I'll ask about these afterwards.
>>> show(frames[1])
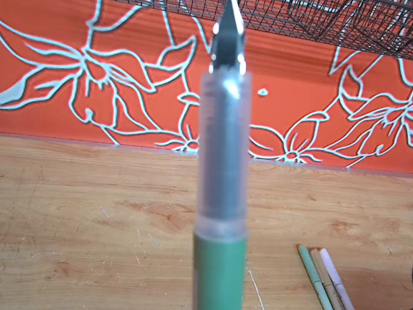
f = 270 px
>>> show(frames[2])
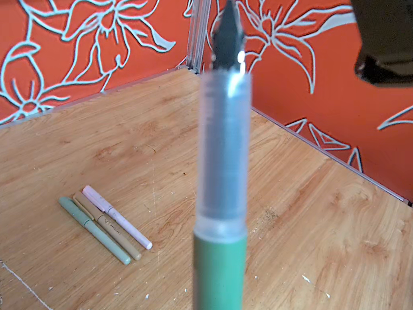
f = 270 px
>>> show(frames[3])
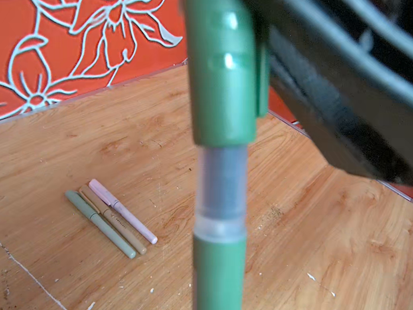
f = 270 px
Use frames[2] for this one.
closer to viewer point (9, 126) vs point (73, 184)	point (73, 184)
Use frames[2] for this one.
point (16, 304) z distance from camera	28.5 centimeters
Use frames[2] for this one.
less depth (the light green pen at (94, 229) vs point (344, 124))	the light green pen at (94, 229)
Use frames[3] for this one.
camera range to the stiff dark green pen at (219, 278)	5.4 centimeters
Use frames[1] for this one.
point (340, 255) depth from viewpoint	43.8 centimeters
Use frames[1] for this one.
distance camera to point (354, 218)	51.1 centimeters
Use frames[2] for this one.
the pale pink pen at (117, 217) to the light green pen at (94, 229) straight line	3.4 centimeters
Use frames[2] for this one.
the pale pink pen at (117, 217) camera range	37.7 centimeters
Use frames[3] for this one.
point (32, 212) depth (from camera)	36.2 centimeters
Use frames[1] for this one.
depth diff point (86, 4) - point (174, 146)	-16.2 centimeters
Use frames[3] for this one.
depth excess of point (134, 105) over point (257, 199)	13.1 centimeters
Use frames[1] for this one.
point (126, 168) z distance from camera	49.5 centimeters
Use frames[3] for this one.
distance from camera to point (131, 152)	47.9 centimeters
